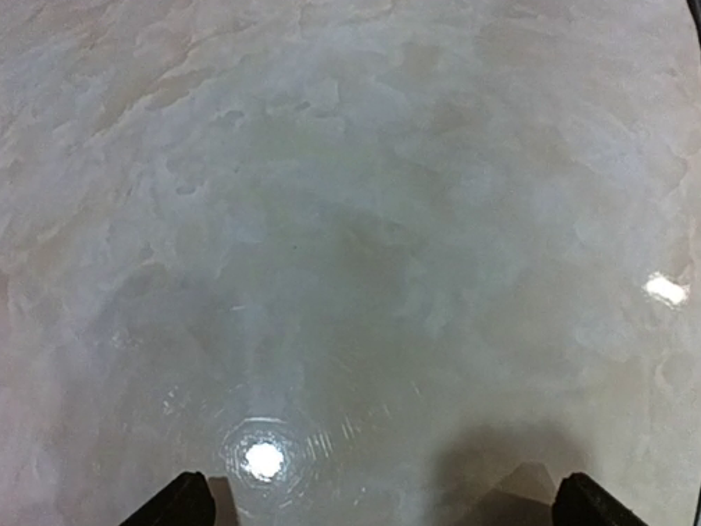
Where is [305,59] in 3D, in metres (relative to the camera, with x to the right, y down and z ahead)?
(-0.017, -0.075, 0.163)

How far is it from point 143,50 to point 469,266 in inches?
6.22

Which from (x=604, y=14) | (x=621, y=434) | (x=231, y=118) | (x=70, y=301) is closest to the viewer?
(x=621, y=434)

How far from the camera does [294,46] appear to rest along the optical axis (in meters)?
0.167

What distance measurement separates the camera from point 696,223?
12.5 centimetres

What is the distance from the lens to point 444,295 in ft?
0.391

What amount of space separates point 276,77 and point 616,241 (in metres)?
0.126

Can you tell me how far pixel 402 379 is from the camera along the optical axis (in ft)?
0.361

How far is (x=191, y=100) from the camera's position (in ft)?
0.513

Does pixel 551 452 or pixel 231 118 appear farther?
pixel 231 118

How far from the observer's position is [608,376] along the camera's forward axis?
0.106m

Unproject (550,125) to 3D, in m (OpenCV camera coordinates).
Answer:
(0.066, -0.046, 0.144)

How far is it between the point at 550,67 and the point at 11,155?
21.3 centimetres

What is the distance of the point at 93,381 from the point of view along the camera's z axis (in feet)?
0.370

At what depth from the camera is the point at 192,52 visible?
0.559 feet

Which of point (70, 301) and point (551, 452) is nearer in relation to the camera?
point (551, 452)

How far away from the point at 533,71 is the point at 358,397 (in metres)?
0.131

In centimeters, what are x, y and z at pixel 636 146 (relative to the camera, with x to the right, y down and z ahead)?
(9.8, -4.0, 13.9)

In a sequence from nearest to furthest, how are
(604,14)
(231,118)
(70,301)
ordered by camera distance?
(70,301)
(231,118)
(604,14)

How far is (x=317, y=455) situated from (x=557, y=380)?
0.061 meters

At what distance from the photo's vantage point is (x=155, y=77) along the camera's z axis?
0.541ft

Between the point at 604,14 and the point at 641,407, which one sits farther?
the point at 604,14

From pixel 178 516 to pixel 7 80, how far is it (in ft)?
0.705
